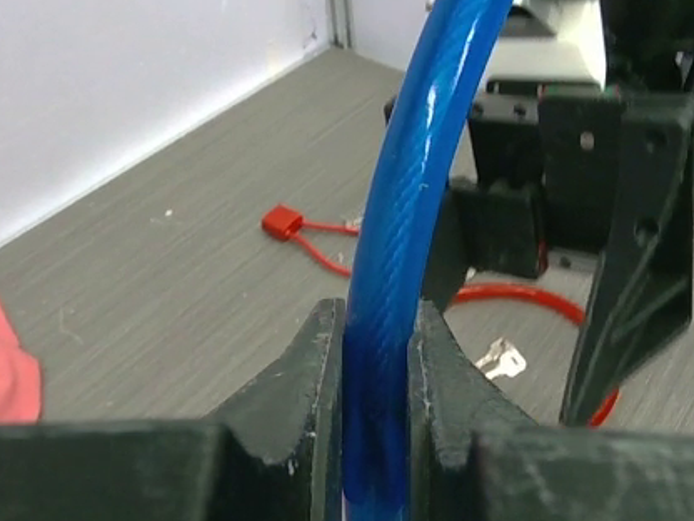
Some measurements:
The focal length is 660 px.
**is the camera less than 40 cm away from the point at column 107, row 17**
no

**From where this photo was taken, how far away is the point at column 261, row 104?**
The depth is 88.4 cm.

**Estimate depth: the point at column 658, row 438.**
Roughly 3.4 cm from the viewpoint.

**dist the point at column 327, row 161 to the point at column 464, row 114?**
I get 68.0 cm.

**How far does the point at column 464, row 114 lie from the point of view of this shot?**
10.9 cm.

